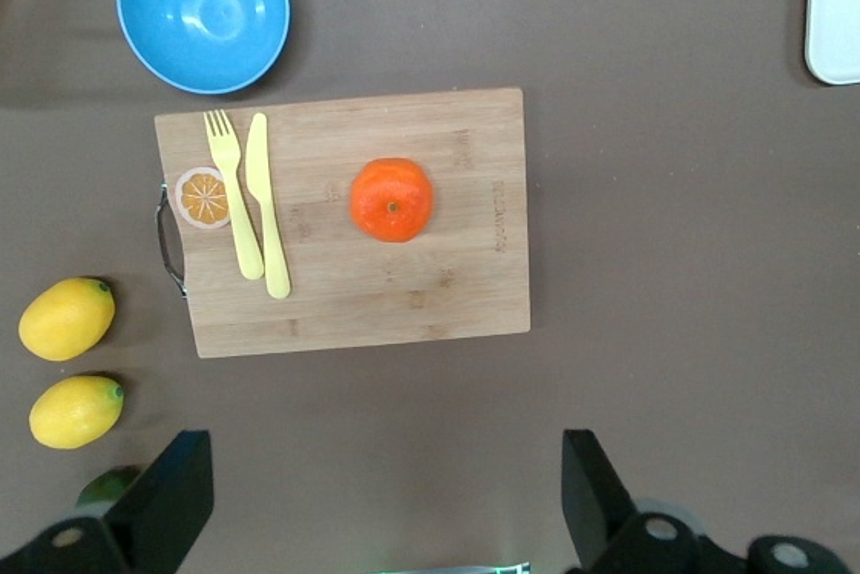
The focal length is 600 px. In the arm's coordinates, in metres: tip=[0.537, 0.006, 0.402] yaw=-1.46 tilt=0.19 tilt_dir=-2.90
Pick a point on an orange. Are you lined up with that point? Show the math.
Orange: pixel (393, 195)
Going straight down, the gripper lands at: (403, 181)
Offset right in the picture ~ -0.008 m
Offset up in the picture ~ -0.011 m
Picture right, in the arm's axes = (cos(yaw), sin(yaw)) = (cos(-1.46), sin(-1.46)) = (0.111, -0.994)
Picture up, in the arm's axes = (-sin(yaw), cos(yaw)) = (0.994, 0.111)
Move = offset right * picture right + offset up * picture up = -0.008 * (0.111, -0.994) + (-0.011) * (0.994, 0.111) = (-0.012, 0.007) m
Goal = tip + move = (0.537, 0.006) + (-0.012, 0.007) = (0.525, 0.013) m
Length of the move = sqrt((-0.012)**2 + 0.007**2) = 0.014 m
Lined up (within 0.02 m)? 0.014 < 0.02, so yes
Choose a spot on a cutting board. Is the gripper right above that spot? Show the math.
Cutting board: pixel (454, 281)
Going straight down, the gripper lands at: (403, 181)
Offset right in the picture ~ 0.046 m
Offset up in the picture ~ -0.112 m
Picture right, in the arm's axes = (cos(yaw), sin(yaw)) = (cos(-1.46), sin(-1.46)) = (0.111, -0.994)
Picture up, in the arm's axes = (-sin(yaw), cos(yaw)) = (0.994, 0.111)
Move = offset right * picture right + offset up * picture up = 0.046 * (0.111, -0.994) + (-0.112) * (0.994, 0.111) = (-0.106, -0.058) m
Goal = tip + move = (0.537, 0.006) + (-0.106, -0.058) = (0.431, -0.052) m
Length of the move = sqrt((-0.106)**2 + (-0.058)**2) = 0.121 m
Lined up (within 0.02 m)? 0.121 >= 0.02, so no
